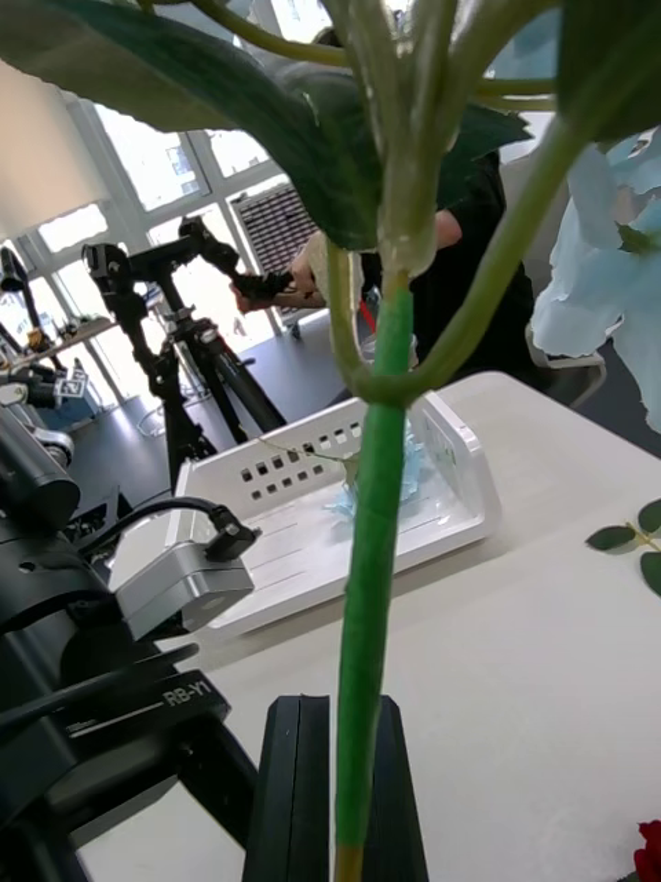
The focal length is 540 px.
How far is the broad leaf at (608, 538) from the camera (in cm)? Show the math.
Physical span ≈ 4.5 cm
Edges: (588, 545), (633, 530)
Span in the image = √((633 - 588)² + (545 - 530)²) = 47 px
Depth = focal length · physical span / span in the image = 540 · 4.5 / 47 = 51.7 cm
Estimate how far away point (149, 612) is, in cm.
20.9
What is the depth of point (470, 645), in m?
0.50
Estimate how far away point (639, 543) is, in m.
0.52
